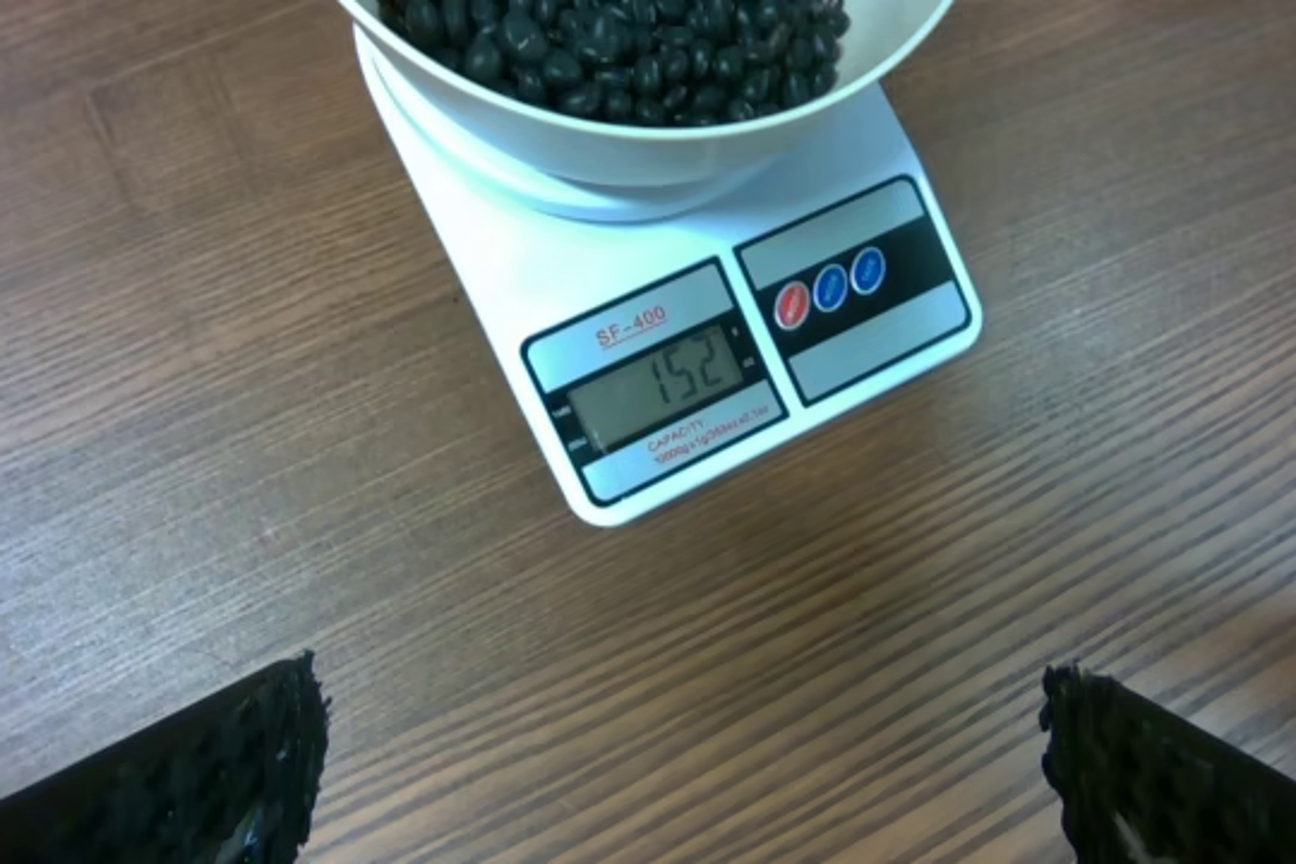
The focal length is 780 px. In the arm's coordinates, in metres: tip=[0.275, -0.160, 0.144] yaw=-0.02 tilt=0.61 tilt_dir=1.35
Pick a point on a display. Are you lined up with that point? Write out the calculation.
Display: at (682, 373)
Where the gripper would land if it went straight down: (629, 605)
Gap right in the picture ~ 0.014 m
Gap up in the picture ~ 0.072 m
Picture right, in the arm's axes = (cos(yaw), sin(yaw)) = (cos(-0.02), sin(-0.02)) = (1.000, -0.020)
Picture up, in the arm's axes = (-sin(yaw), cos(yaw)) = (0.020, 1.000)
Move = gap right * picture right + gap up * picture up = 0.014 * (1.000, -0.020) + 0.072 * (0.020, 1.000) = (0.015, 0.072) m
Goal = tip + move = (0.275, -0.160) + (0.015, 0.072) = (0.290, -0.088) m
Length of the move = sqrt(0.015**2 + 0.072**2) = 0.074 m
Lined up (within 0.02 m)? 0.074 >= 0.02, so no
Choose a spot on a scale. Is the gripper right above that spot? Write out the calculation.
Scale: at (718, 308)
Where the gripper would land if it went straight down: (629, 605)
Gap right in the picture ~ 0.024 m
Gap up in the picture ~ 0.093 m
Picture right, in the arm's axes = (cos(yaw), sin(yaw)) = (cos(-0.02), sin(-0.02)) = (1.000, -0.020)
Picture up, in the arm's axes = (-sin(yaw), cos(yaw)) = (0.020, 1.000)
Move = gap right * picture right + gap up * picture up = 0.024 * (1.000, -0.020) + 0.093 * (0.020, 1.000) = (0.026, 0.093) m
Goal = tip + move = (0.275, -0.160) + (0.026, 0.093) = (0.301, -0.067) m
Length of the move = sqrt(0.026**2 + 0.093**2) = 0.097 m
Lined up (within 0.02 m)? 0.097 >= 0.02, so no
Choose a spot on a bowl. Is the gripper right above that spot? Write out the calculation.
Bowl: at (608, 154)
Where the gripper would land if it went straight down: (629, 605)
Gap right in the picture ~ -0.012 m
Gap up in the picture ~ 0.106 m
Picture right, in the arm's axes = (cos(yaw), sin(yaw)) = (cos(-0.02), sin(-0.02)) = (1.000, -0.020)
Picture up, in the arm's axes = (-sin(yaw), cos(yaw)) = (0.020, 1.000)
Move = gap right * picture right + gap up * picture up = -0.012 * (1.000, -0.020) + 0.106 * (0.020, 1.000) = (-0.010, 0.106) m
Goal = tip + move = (0.275, -0.160) + (-0.010, 0.106) = (0.265, -0.054) m
Length of the move = sqrt((-0.010)**2 + 0.106**2) = 0.106 m
Lined up (within 0.02 m)? 0.106 >= 0.02, so no
